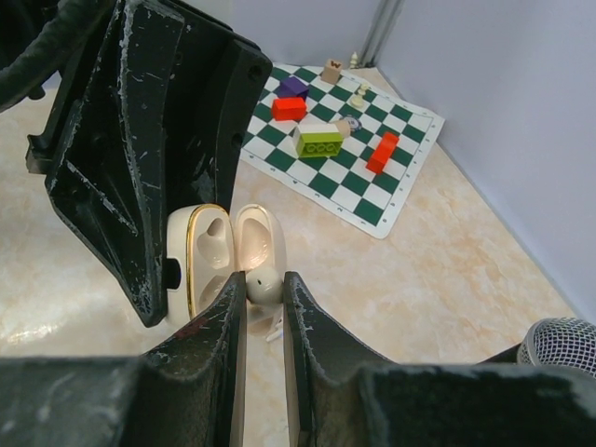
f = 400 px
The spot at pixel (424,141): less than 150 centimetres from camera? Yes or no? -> yes
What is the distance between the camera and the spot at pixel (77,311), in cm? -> 39.7 centimetres
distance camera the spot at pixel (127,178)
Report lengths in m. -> 0.163 metres
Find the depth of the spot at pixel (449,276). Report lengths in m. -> 0.549 metres
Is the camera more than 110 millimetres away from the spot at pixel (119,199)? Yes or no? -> yes
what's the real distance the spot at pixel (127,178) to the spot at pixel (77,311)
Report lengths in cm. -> 30.0 centimetres
